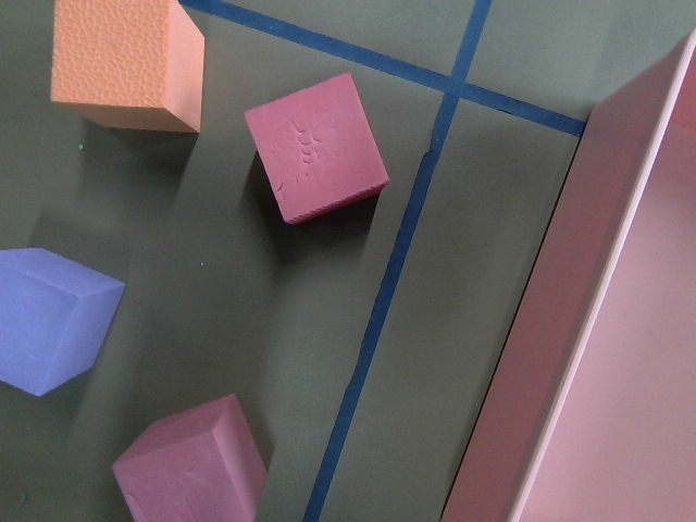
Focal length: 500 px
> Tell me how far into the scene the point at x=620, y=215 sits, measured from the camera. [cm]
23.3 centimeters.
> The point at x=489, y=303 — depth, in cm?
32.5 centimeters.
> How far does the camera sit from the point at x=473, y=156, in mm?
320 millimeters.
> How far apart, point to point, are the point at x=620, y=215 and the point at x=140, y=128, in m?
0.276 meters.
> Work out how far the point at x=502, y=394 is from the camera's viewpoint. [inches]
11.7 inches.
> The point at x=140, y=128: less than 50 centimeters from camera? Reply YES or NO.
YES.
